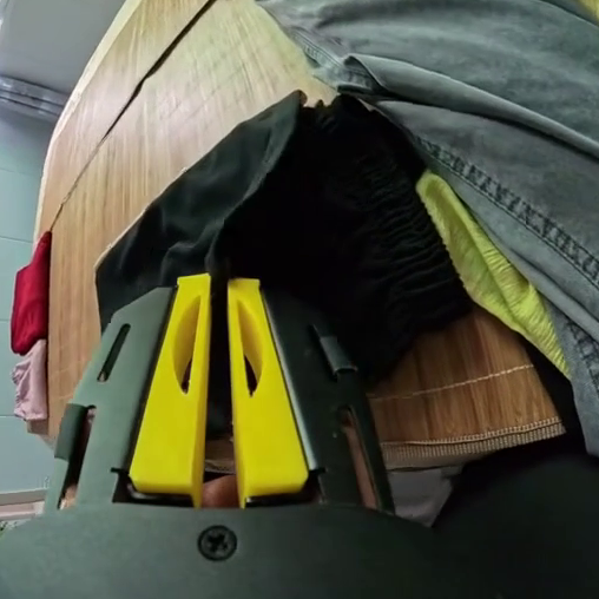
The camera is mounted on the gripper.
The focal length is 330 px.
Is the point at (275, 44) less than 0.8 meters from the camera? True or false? true
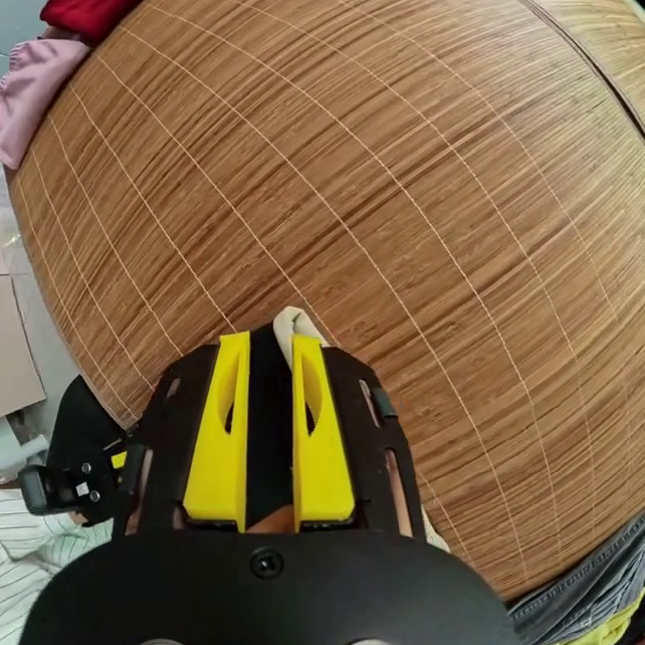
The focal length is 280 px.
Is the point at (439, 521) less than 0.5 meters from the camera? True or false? true
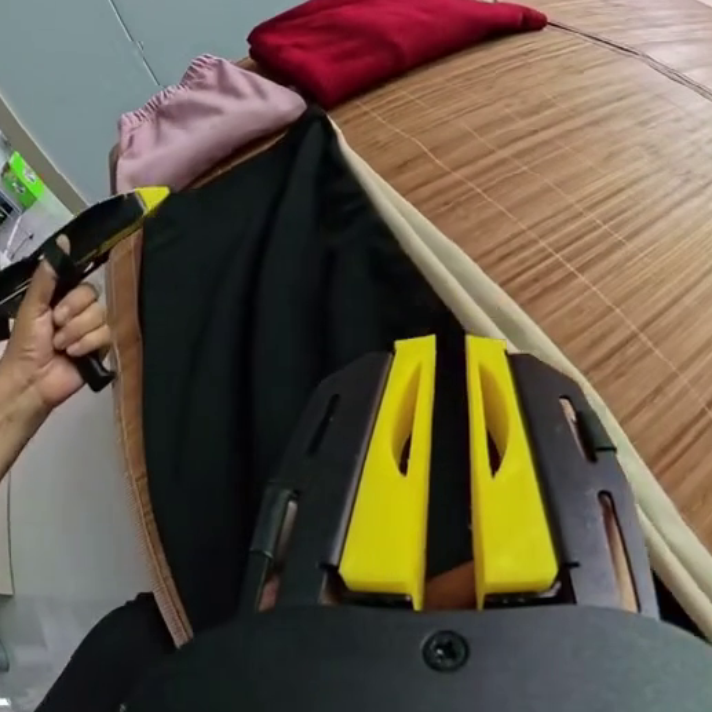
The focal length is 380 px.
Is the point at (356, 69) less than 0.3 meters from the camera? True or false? false
